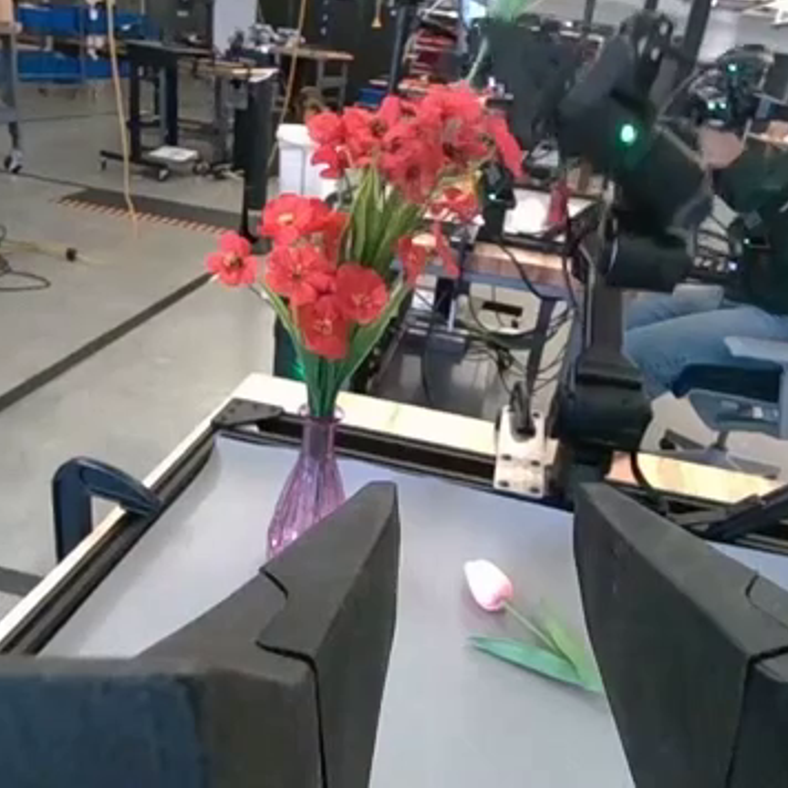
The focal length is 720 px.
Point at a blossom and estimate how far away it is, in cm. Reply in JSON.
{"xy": [492, 587], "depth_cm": 57.7}
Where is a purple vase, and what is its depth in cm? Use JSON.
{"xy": [315, 492], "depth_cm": 55.0}
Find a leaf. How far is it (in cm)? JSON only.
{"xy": [510, 651], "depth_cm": 52.6}
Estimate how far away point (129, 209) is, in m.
4.61
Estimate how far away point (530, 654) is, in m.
0.53
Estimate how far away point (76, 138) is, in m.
5.76
